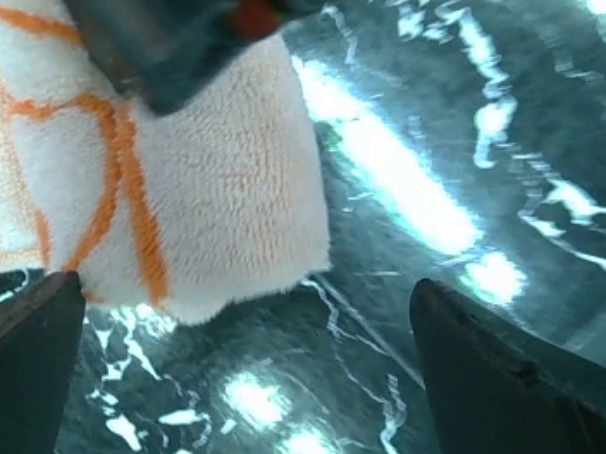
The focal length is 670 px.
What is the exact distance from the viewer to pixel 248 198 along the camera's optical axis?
5.84 inches

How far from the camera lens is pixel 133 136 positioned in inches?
5.58

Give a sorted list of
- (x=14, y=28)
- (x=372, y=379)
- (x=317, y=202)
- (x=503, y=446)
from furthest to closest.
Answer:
(x=372, y=379)
(x=317, y=202)
(x=14, y=28)
(x=503, y=446)

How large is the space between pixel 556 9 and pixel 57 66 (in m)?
0.157

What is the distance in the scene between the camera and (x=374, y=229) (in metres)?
0.224

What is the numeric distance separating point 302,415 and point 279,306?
0.040 meters

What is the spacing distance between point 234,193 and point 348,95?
0.081 meters

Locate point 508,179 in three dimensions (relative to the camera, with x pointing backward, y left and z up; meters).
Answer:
(-0.225, -0.067, 0.016)

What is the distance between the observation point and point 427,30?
0.698 ft

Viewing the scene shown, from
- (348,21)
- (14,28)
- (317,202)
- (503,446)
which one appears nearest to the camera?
(503,446)

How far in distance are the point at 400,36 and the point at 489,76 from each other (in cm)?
3.2

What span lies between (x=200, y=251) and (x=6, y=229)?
0.075 m

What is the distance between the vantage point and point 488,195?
0.739 feet

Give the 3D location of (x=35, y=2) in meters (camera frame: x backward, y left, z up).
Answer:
(-0.131, 0.054, 0.046)

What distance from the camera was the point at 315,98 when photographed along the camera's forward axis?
213 mm

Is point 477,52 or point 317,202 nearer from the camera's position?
point 317,202

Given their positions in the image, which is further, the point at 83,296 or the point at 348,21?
the point at 348,21

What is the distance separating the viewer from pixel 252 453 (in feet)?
0.773

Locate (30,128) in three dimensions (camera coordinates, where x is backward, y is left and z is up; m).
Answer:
(-0.147, 0.062, 0.022)

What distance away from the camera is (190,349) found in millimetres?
226

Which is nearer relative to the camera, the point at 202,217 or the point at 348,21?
the point at 202,217

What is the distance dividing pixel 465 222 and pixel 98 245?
0.416 ft

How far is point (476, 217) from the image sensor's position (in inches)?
8.92
